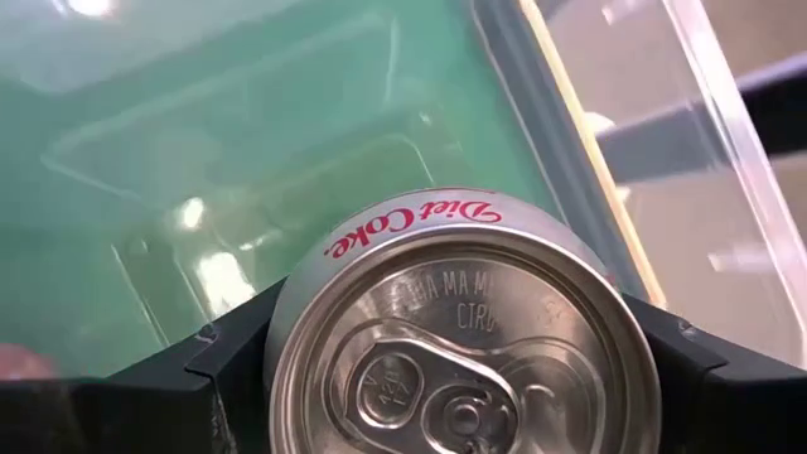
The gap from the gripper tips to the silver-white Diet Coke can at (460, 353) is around 0.048 m.
